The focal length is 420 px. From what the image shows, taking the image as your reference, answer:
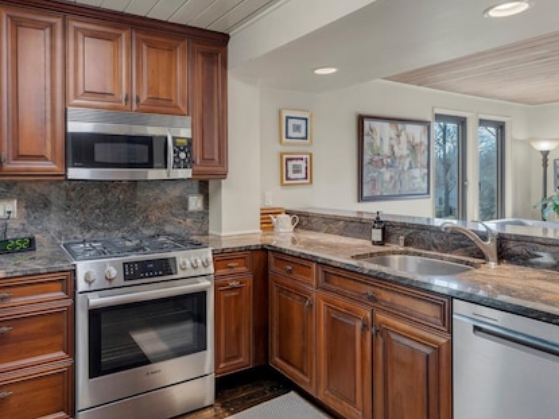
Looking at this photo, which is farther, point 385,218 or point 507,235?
point 385,218

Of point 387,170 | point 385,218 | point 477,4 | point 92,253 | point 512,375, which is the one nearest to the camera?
point 512,375

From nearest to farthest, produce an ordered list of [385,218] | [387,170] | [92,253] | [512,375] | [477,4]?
[512,375], [477,4], [92,253], [385,218], [387,170]

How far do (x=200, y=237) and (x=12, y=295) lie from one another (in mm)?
1354

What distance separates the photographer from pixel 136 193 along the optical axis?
293 centimetres

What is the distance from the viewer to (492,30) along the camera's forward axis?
2.23 m

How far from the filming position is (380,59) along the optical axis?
273cm

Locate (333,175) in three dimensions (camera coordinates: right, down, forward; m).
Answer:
(0.49, -0.32, 4.05)

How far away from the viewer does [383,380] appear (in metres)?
2.04

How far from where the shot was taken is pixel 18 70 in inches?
87.0

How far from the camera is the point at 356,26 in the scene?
83.0 inches

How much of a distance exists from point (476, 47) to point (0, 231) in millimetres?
3025

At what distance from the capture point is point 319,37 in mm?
2257

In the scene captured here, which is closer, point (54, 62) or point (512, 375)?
point (512, 375)

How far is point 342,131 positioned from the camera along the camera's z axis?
4.10 m

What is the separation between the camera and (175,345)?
2.40 metres

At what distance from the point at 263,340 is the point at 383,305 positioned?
1082mm

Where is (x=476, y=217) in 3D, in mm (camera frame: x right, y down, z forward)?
(2418, 94, 5533)

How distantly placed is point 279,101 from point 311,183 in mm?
795

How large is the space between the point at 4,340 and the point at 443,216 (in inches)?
184

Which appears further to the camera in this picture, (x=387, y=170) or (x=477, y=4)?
(x=387, y=170)

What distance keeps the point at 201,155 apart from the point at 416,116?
9.31 feet

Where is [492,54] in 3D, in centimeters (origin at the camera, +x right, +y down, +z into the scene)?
(172, -127, 360)
